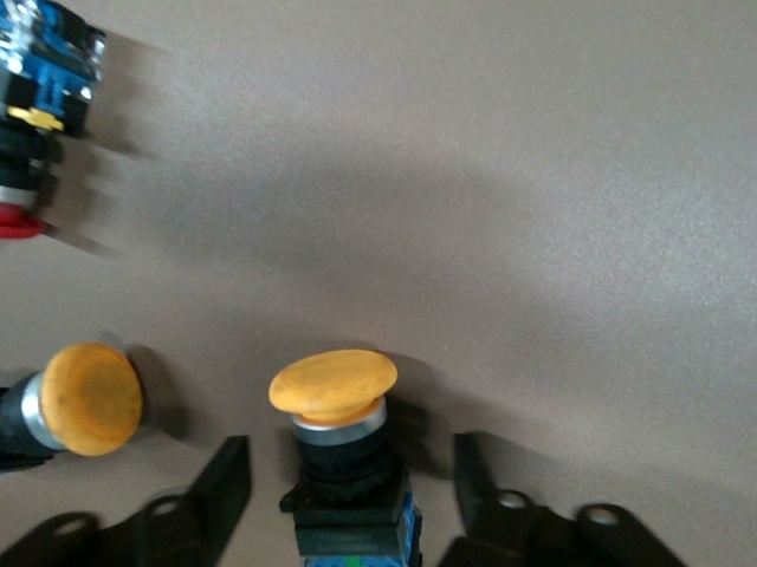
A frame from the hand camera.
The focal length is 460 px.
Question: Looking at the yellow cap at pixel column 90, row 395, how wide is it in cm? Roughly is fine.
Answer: 3 cm

